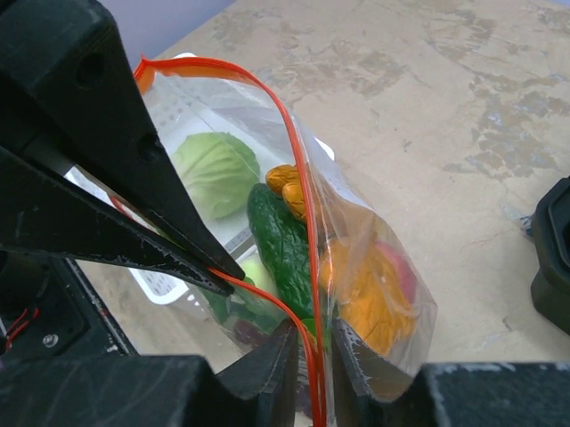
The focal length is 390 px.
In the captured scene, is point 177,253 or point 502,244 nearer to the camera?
point 177,253

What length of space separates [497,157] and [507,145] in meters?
0.022

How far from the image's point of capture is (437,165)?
424mm

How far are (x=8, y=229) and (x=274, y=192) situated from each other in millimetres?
165

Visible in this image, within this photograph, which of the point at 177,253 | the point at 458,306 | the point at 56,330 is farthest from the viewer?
the point at 56,330

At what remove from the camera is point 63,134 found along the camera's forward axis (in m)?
0.088

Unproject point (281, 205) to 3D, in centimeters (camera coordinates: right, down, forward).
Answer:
(-0.1, -0.5, 23.9)

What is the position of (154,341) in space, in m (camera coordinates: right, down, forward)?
(-0.132, 0.131, 0.405)

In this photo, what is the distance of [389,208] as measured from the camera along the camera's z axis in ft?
1.351

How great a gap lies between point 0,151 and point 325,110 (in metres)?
0.473

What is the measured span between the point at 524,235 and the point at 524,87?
21.1cm

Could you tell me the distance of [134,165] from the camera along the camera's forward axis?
10.9 centimetres

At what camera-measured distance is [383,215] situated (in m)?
0.408

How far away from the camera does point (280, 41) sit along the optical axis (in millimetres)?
631

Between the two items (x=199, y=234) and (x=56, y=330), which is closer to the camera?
(x=199, y=234)

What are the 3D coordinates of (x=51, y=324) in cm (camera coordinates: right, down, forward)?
(-25.2, 12.0, 43.9)

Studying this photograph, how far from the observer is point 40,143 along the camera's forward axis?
93mm

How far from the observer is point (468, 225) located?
0.376 metres

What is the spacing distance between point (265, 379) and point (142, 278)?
295mm

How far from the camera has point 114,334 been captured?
0.419 m

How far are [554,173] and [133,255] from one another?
0.422 m

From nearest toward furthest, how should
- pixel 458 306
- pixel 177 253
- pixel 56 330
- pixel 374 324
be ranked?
pixel 177 253 → pixel 374 324 → pixel 458 306 → pixel 56 330

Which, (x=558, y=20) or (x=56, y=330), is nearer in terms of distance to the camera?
(x=56, y=330)
